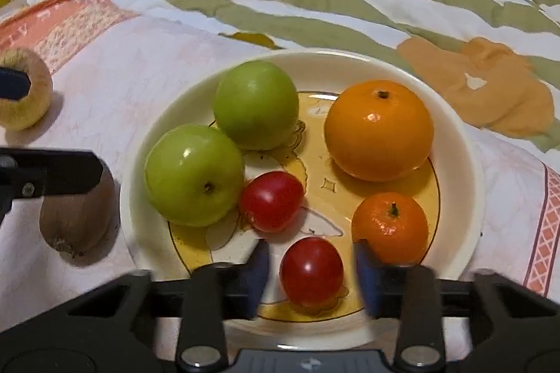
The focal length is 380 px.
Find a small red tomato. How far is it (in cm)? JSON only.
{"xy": [271, 200], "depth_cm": 18.8}
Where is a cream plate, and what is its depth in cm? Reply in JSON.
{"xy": [449, 187], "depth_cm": 20.5}
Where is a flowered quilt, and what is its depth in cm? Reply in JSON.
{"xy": [538, 56], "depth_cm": 55.5}
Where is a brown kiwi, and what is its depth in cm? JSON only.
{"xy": [74, 223], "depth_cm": 18.0}
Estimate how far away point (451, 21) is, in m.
0.628
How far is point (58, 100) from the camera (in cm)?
29.2
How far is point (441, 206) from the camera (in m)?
0.203
